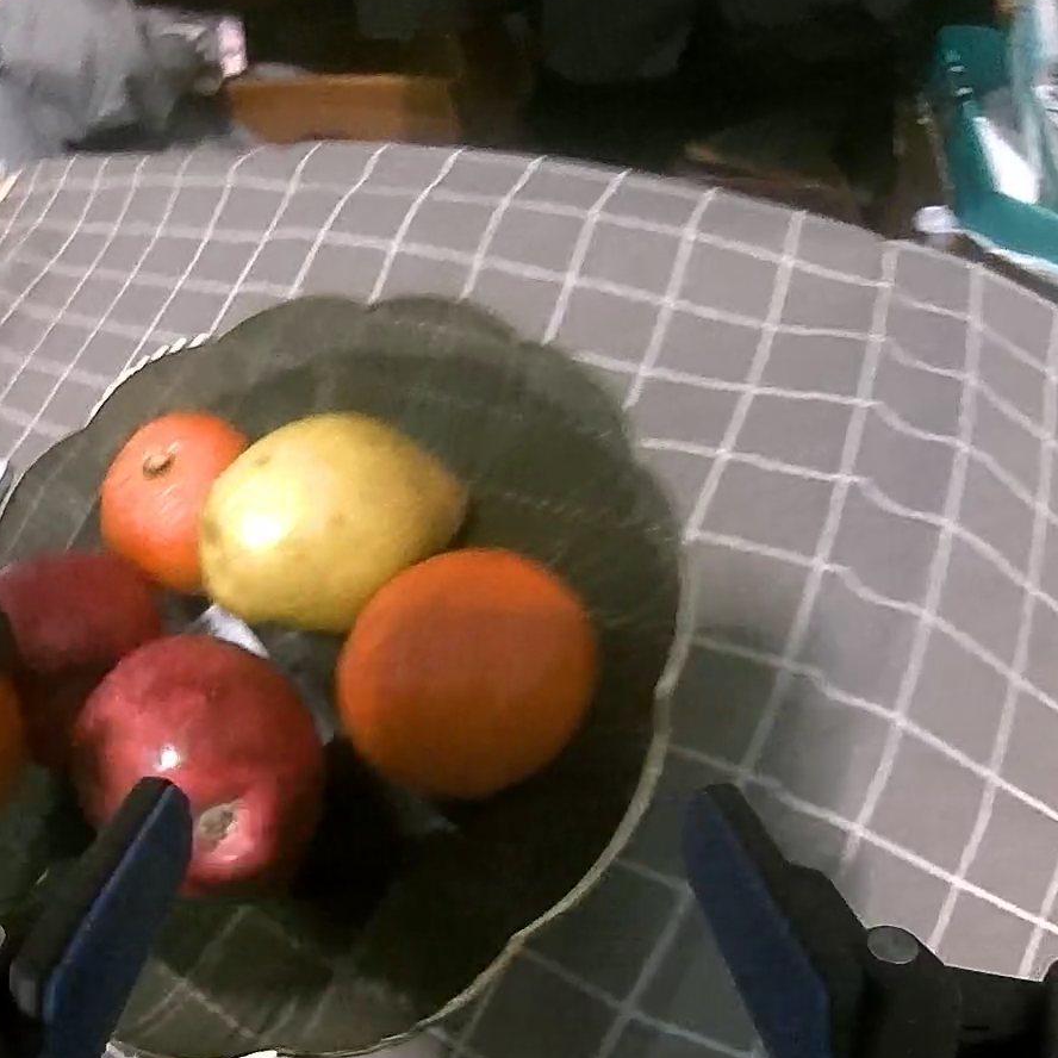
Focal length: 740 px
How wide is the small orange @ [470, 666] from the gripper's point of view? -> 6.0 centimeters
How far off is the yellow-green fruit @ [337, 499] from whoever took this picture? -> 19.1 centimeters
